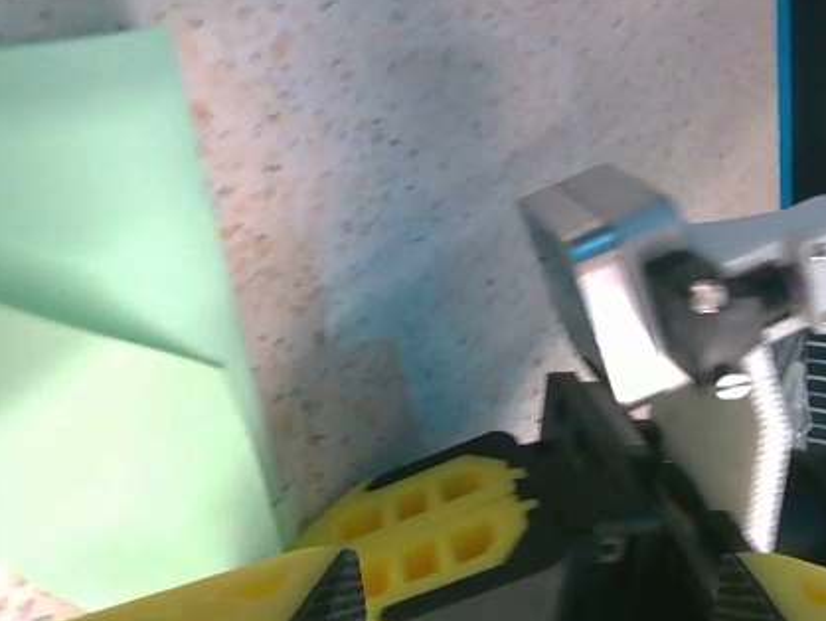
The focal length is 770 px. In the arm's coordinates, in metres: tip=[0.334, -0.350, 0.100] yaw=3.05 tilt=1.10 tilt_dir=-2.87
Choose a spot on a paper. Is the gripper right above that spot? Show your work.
Paper: at (80, 414)
Where the gripper would land: (105, 458)
Error right in the picture ≈ -0.004 m
Error up in the picture ≈ 0.010 m
Picture right, in the arm's axes = (cos(yaw), sin(yaw)) = (cos(3.05), sin(3.05)) = (-0.996, 0.091)
Picture up, in the arm's axes = (-sin(yaw), cos(yaw)) = (-0.091, -0.996)
Move = error right × picture right + error up × picture up = -0.004 × (-0.996, 0.091) + 0.010 × (-0.091, -0.996) = (0.003, -0.010) m
Target = tip + move = (0.334, -0.350) + (0.003, -0.010) = (0.337, -0.360) m
Distance to move = √(0.003² + (-0.010)²) = 0.010 m
Lined up (within 0.02 m)? 0.010 < 0.02, so yes
